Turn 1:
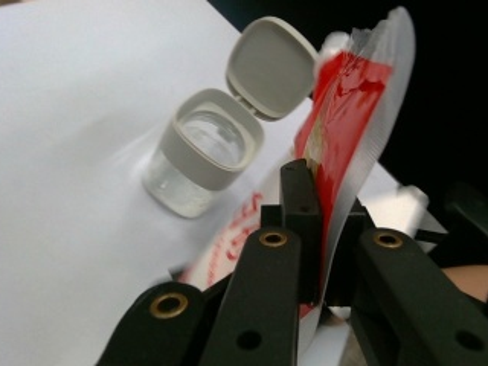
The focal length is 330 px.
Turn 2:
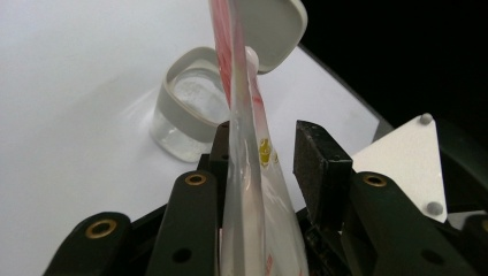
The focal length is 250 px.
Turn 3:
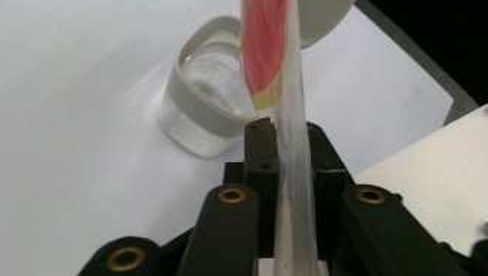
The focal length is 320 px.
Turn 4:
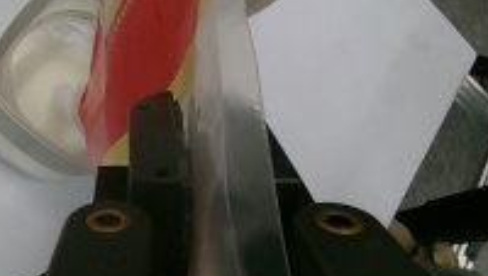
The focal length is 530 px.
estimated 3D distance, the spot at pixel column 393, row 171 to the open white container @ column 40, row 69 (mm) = 276
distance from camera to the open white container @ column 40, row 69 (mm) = 298
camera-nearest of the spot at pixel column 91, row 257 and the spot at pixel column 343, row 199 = spot at pixel column 91, row 257
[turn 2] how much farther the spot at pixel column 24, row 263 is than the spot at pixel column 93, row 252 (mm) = 149
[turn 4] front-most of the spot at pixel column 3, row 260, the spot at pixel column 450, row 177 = spot at pixel column 3, row 260
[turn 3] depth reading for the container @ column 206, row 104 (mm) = 211
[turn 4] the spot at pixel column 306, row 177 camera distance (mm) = 390
